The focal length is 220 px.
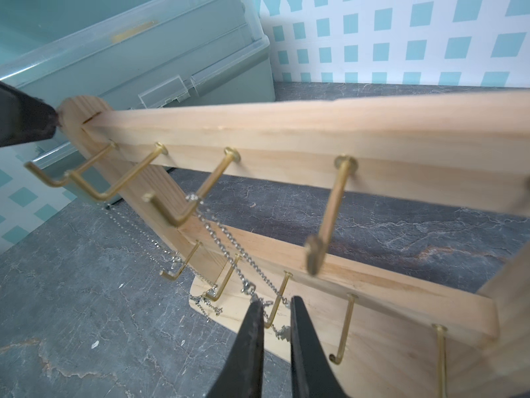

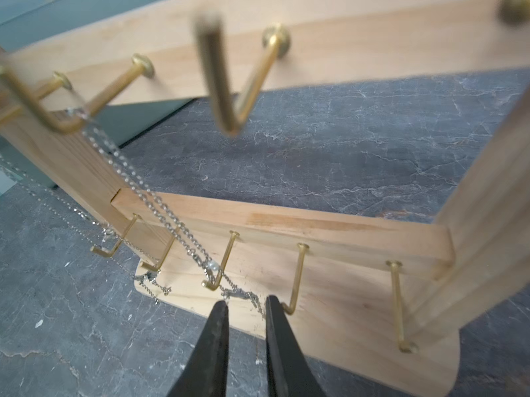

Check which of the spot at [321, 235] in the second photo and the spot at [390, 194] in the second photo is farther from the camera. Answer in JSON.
{"answer": "spot at [390, 194] in the second photo"}

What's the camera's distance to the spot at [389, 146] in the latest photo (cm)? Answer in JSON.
{"answer_cm": 26.1}

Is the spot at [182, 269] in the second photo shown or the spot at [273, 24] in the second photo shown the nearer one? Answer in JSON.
{"answer": "spot at [273, 24] in the second photo shown"}

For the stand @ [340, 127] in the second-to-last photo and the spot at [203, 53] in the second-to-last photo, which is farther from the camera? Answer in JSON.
{"answer": "spot at [203, 53] in the second-to-last photo"}

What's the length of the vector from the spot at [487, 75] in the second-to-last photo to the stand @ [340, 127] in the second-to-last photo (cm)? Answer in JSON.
{"answer_cm": 48.7}

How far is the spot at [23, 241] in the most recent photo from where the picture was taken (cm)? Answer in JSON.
{"answer_cm": 28.7}

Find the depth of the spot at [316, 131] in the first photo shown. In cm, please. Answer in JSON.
{"answer_cm": 6.2}

